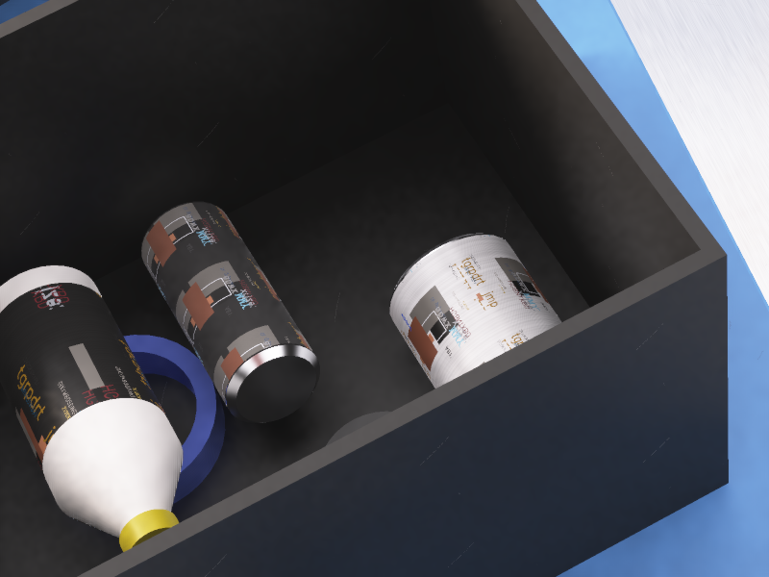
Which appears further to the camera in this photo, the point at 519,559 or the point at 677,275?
the point at 519,559

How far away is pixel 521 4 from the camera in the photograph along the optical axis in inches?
40.42

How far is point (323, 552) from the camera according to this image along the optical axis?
38.19 inches

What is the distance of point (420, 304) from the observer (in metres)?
1.13

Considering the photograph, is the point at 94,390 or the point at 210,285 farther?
the point at 210,285

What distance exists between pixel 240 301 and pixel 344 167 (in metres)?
0.15

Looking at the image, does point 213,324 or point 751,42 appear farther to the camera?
point 751,42

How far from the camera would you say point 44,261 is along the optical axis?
1206 mm

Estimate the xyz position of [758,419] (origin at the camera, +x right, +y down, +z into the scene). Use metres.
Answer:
(0.196, 0.069, 1.141)

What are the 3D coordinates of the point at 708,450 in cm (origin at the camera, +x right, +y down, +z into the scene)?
(16.1, 8.0, 108.3)

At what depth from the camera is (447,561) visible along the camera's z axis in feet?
3.40

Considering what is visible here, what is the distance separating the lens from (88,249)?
121.7cm

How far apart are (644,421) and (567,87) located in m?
0.16

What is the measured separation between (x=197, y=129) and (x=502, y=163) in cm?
17.2

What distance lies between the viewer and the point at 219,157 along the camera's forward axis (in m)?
1.21

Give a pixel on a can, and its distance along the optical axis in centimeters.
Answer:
(230,313), 113.4 centimeters

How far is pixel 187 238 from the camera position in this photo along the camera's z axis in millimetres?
1177

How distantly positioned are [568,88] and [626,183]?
5.3 centimetres
